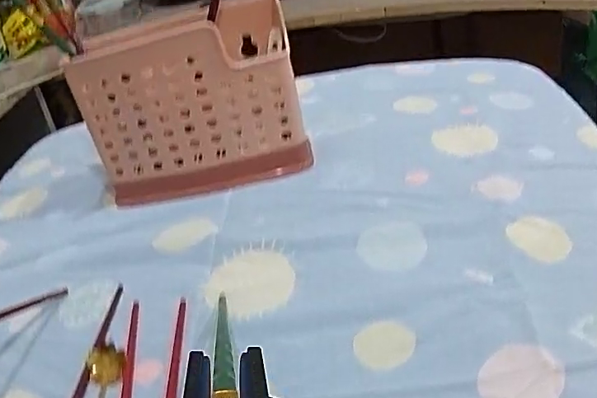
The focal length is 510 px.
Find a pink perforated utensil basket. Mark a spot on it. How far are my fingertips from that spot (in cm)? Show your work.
Where the fingertips would meet: at (231, 383), depth ≈ 12.9 cm
Pink perforated utensil basket: at (184, 114), depth ≈ 41.3 cm
Forward = object depth - fingertip depth = 41.3 - 12.9 = 28.4 cm
Right of the fingertips ≈ -3.6 cm
Down from the fingertips ≈ -14.2 cm
Straight-line distance = √(forward² + right² + down²) = √(28.4² + (-3.6)² + (-14.2)²) = 32.0 cm
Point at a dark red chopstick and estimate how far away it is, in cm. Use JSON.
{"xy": [83, 381], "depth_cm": 30.6}
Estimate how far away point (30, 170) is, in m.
0.608
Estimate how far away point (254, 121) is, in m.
0.413
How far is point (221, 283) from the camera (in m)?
0.346
